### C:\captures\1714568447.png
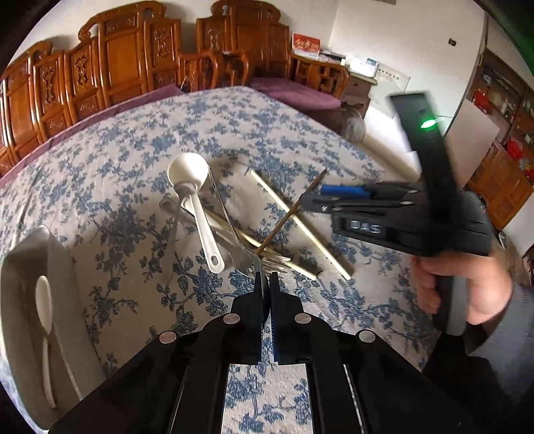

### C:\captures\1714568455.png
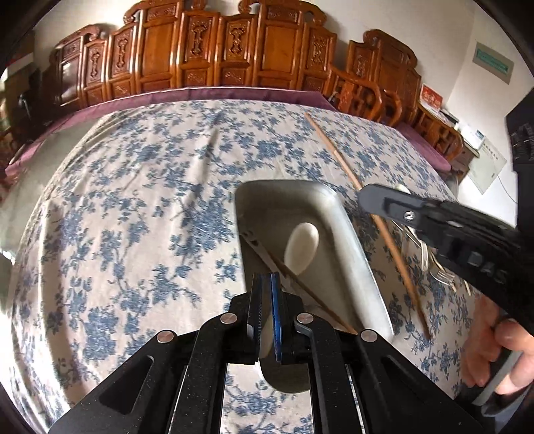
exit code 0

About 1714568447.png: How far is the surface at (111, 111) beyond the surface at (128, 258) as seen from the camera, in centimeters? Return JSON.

{"result_cm": 47.9}

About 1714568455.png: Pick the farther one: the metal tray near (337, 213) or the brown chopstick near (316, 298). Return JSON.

{"result": "metal tray"}

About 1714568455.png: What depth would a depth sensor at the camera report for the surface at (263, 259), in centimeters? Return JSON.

{"result_cm": 22.1}

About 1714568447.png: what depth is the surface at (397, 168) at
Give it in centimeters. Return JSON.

{"result_cm": 145.6}

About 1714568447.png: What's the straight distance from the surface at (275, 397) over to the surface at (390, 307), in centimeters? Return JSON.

{"result_cm": 15.6}

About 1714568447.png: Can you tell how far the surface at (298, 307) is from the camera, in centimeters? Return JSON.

{"result_cm": 8.9}

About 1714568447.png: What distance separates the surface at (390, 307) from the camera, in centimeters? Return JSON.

{"result_cm": 19.0}

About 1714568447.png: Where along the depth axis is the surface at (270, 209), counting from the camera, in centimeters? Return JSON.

{"result_cm": 25.2}

